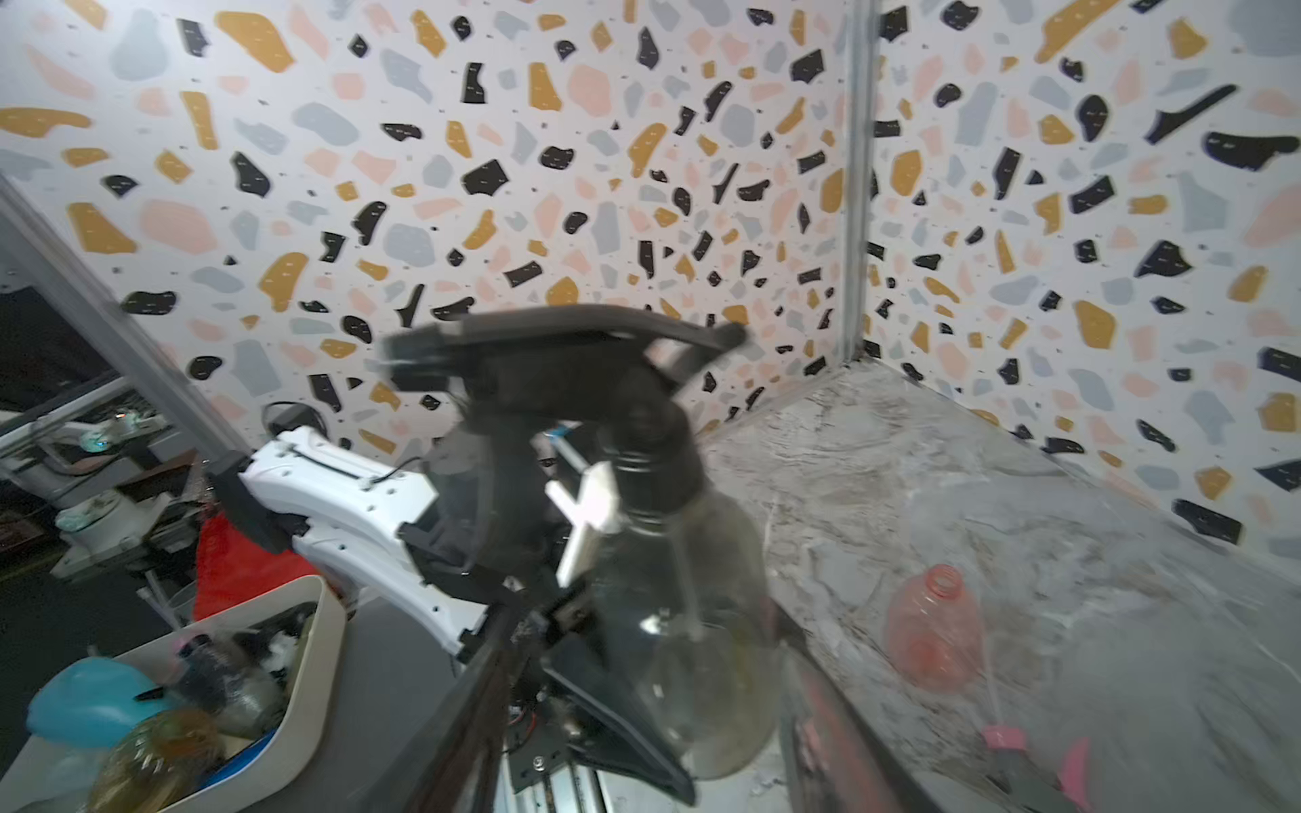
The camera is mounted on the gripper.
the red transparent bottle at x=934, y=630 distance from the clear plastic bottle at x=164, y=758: 0.824 m
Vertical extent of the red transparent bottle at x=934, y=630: 0.129 m
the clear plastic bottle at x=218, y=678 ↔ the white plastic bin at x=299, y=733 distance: 0.159 m
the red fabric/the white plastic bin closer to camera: the white plastic bin
